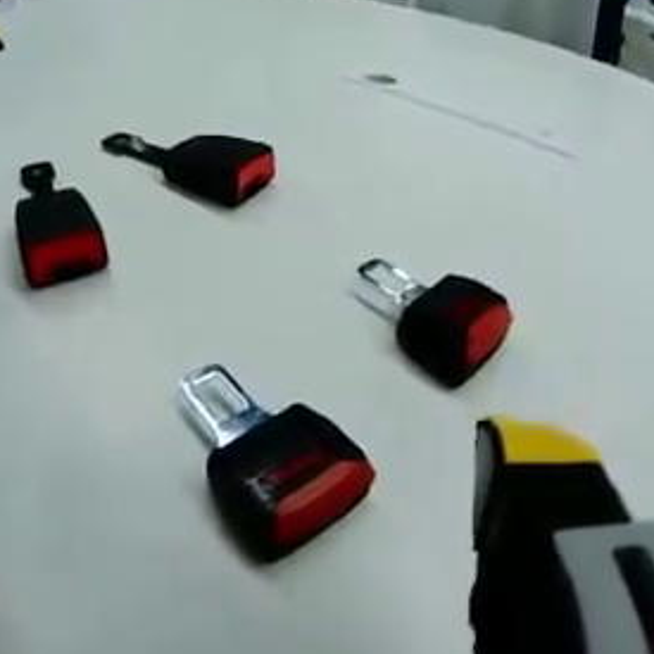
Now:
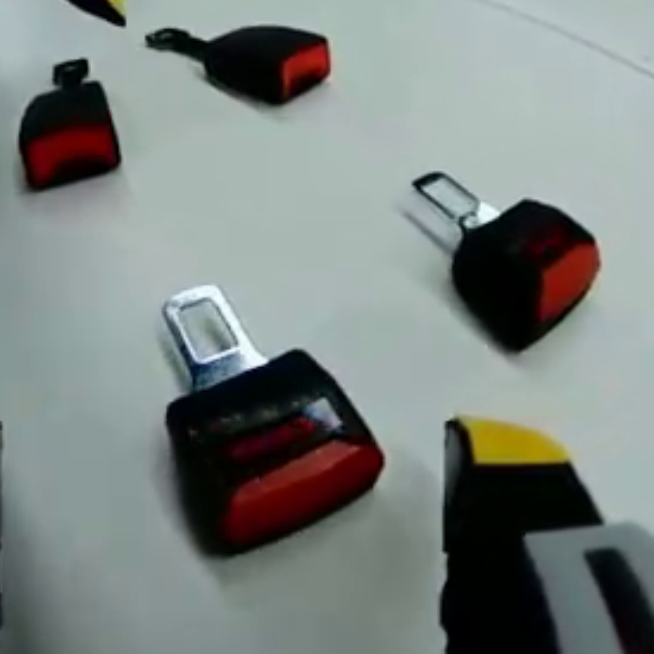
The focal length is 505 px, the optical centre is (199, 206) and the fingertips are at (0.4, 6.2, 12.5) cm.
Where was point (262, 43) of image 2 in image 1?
[217, 153]
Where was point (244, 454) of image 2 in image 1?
[276, 479]
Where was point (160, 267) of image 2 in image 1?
[158, 352]
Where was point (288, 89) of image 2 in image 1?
[242, 193]
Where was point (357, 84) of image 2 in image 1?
[298, 184]
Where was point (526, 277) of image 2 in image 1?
[455, 334]
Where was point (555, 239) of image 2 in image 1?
[474, 303]
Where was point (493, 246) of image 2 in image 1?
[427, 314]
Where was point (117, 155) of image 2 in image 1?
[105, 257]
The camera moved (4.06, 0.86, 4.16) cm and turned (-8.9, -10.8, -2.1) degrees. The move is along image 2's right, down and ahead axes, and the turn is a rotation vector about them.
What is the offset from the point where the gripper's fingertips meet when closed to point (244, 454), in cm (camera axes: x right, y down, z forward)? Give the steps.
In image 1: (276, 479)
Lens distortion: significant, but it mostly cancels in the depth
With the camera's turn undone = (276, 479) rotated by (8.9, 10.8, 2.1) degrees = (360, 398)
Disparity in x = 360 - 244 = 116 px
Pixels from centre = 360 - 199 = 161 px
Depth = (focal length · move right - pixels from centre · move ahead) / disparity = (505 · 4.06 - 161 · 4.16) / 116 = (2050.3 - 669.76) / 116 = 1380.54 / 116 = 11.9 cm
Right of the camera ≈ 1.1 cm
Down from the camera ≈ 6.4 cm
Offset = (right, down, depth) - fingertips = (1.1, 6.4, 11.9) - (0.4, 6.2, 12.5) = (0.7, 0.2, -0.6) cm
Between the fingers? yes
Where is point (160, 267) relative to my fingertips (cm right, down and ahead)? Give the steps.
In image 1: (158, 352)
Lens distortion: small
With the camera's turn undone = (158, 352) rotated by (8.9, 10.8, 2.1) degrees = (250, 270)
Disparity in x = 250 - 160 = 90 px
Pixels from centre = 250 - 199 = 51 px
Depth = (focal length · move right - pixels from centre · move ahead) / disparity = (505 · 4.06 - 51 · 4.16) / 90 = (2050.3 - 212.16) / 90 = 1838.14 / 90 = 20.4 cm
Right of the camera = (x - centre x) · depth / focal length = (160 - 199) · 20.4 / 505 = -1.6 cm
Down from the camera = (y - centre y) · depth / focal length = (267 - 206) · 20.4 / 505 = 2.5 cm
Offset = (right, down, depth) - fingertips = (-1.6, 2.5, 20.4) - (0.4, 6.2, 12.5) = (-2.0, -3.7, 7.9) cm
Between the fingers? no
